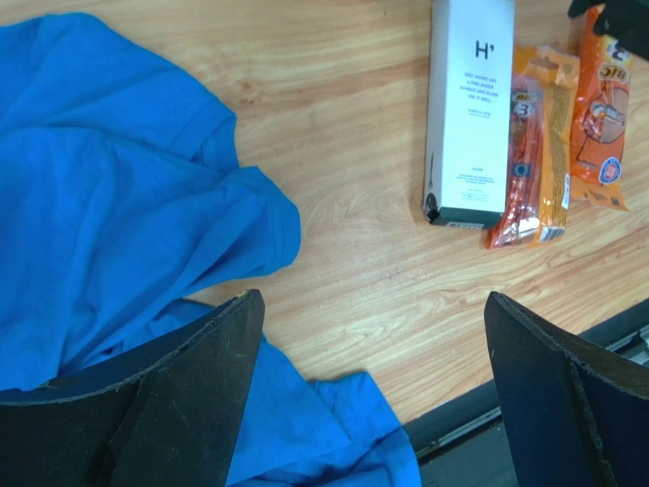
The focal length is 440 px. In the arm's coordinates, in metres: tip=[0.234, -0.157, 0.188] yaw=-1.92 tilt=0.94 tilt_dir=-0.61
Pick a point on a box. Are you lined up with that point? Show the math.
Box: pixel (473, 22)
Spot straight below the gripper: (294, 278)
Gap right in the picture ≈ 0.123 m
Gap up in the picture ≈ 0.191 m
Picture right, in the arm's axes = (cos(yaw), sin(yaw)) = (cos(-1.92), sin(-1.92)) = (-0.342, -0.940)
Picture up, in the arm's axes = (-sin(yaw), cos(yaw)) = (0.940, -0.342)
Move = gap right × picture right + gap up × picture up = 0.123 × (-0.342, -0.940) + 0.191 × (0.940, -0.342) = (0.137, -0.181) m
New position = tip + move = (0.234, -0.157) + (0.137, -0.181) = (0.371, -0.338) m
Distance to move = √(0.137² + (-0.181)²) = 0.227 m
Lined up (within 0.02 m)? 0.227 ≥ 0.02, so no
